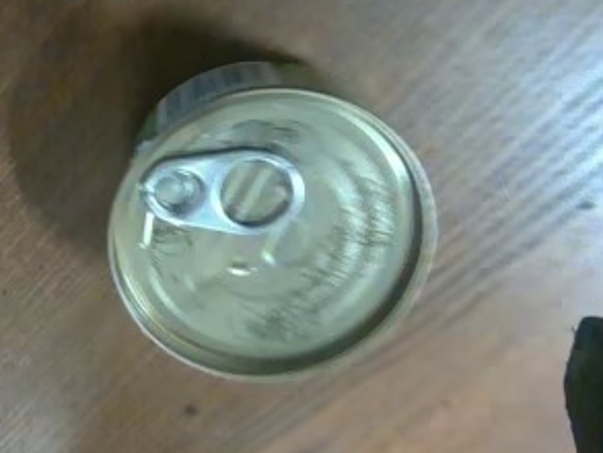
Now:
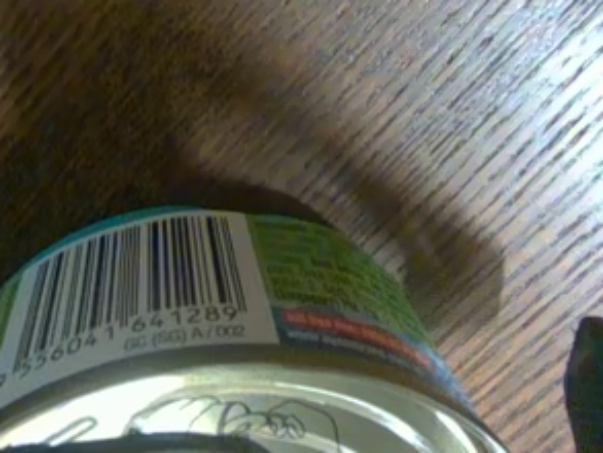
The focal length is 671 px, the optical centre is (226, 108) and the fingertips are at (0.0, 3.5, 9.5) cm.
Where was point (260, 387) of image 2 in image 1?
[274, 112]
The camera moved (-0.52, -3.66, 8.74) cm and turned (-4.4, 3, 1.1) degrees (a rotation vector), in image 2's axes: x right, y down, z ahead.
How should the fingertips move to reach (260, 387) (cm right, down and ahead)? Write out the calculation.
Match in image 1: (274, 112)
Lens distortion: small
Corrected for the turn = (274, 112) rotated by (4.4, -3, -1.1) degrees = (238, 60)
Parallax in y = 60 - 387 = -327 px
Pixels from centre = 60 - 108 = -48 px
Depth = (focal length × move down - pixels from centre × move ahead) / parallax = (671 × (-3.66) - (-48) × 8.74) / (-327) = (-2455.86 - (-419.52)) / (-327) = -2036.34 / (-327) = 6.2 cm
Right of the camera = (x - centre x) × depth / focal length = (260 - 226) × 6.2 / 671 = 0.3 cm
Down from the camera = (y - centre y) × depth / focal length = (387 - 108) × 6.2 / 671 = 2.6 cm
Offset = (right, down, depth) - fingertips = (0.3, 2.6, 6.2) - (0.0, 3.5, 9.5) = (0.3, -0.9, -3.3) cm
Would the fingertips close on that exact spot? no
